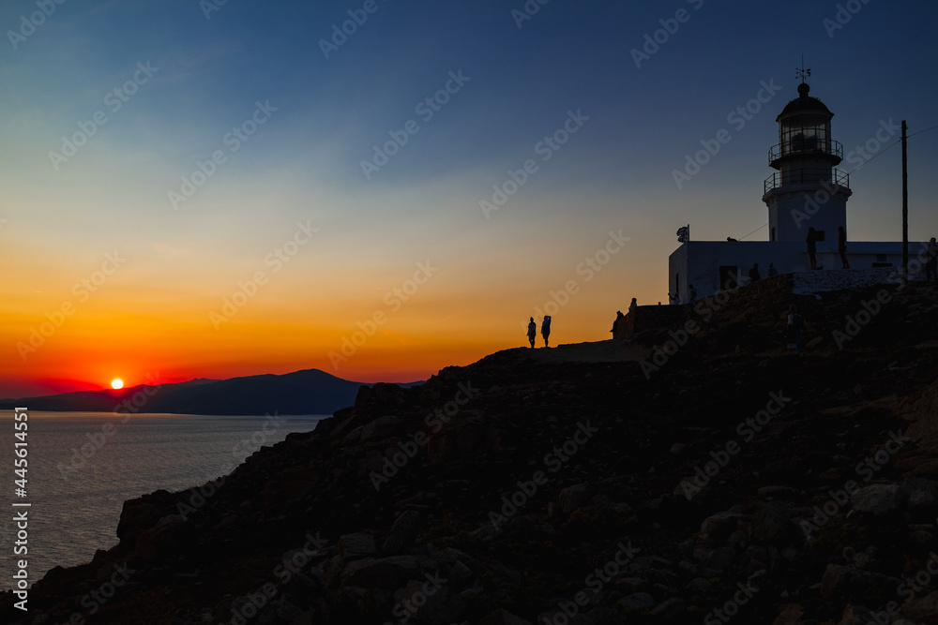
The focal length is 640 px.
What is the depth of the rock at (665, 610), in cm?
719.5
